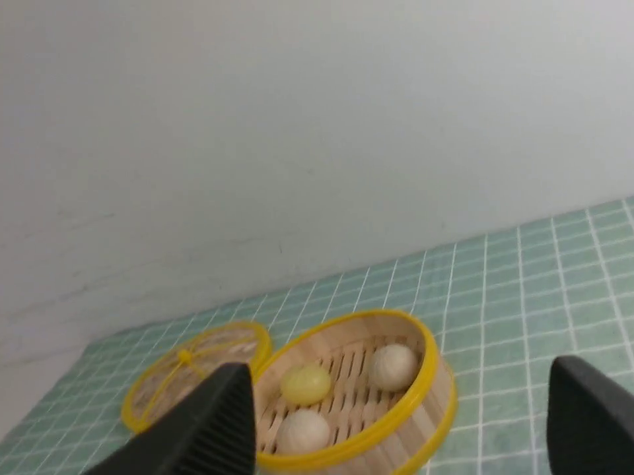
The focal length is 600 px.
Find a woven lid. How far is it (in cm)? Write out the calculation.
Location: (238, 342)
Edges: (122, 408), (266, 331)
Apparent size = sqrt((266 - 122)^2 + (408 - 331)^2) = 163 px
Actual size ≈ 22.2 cm
Depth = focal length * actual size / apparent size = 600 * 22.2 / 163 = 81.7 cm
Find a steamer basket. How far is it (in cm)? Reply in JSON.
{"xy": [390, 426], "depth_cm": 52.2}
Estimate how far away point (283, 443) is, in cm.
56.9
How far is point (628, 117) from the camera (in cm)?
77.1
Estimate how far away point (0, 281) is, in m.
1.169
